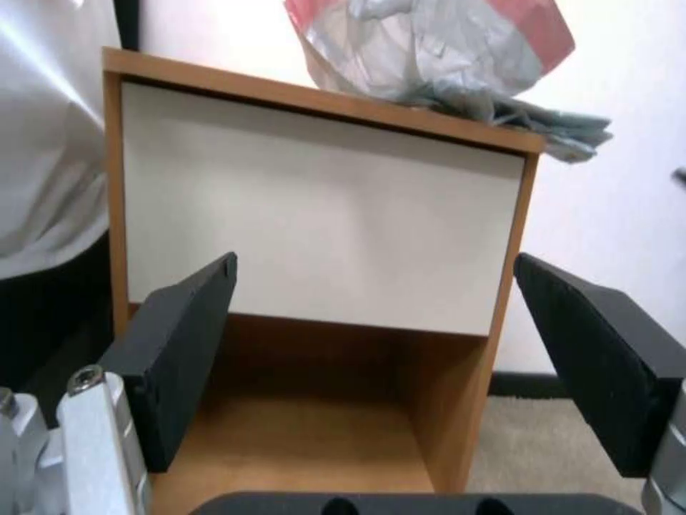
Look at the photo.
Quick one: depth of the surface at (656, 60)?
68.2 centimetres
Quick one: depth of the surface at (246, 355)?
65.8 centimetres
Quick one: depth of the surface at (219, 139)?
30.8 centimetres
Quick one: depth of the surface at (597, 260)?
79.5 centimetres
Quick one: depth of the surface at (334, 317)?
37.1 centimetres
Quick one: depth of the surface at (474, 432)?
40.6 centimetres
